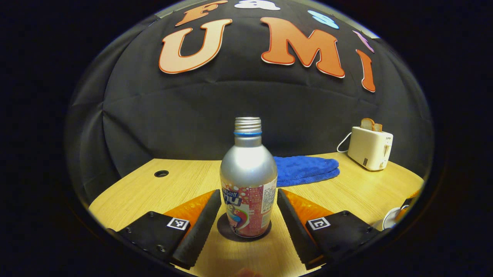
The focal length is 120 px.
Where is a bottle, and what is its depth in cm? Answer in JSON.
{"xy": [249, 167], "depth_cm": 9.6}
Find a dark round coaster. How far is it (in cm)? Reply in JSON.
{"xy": [223, 222], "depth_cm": 15.1}
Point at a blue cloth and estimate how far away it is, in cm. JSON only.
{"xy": [302, 169], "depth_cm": 31.3}
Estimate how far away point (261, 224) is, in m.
0.113
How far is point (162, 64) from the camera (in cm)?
29.0
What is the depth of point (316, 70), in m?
0.323
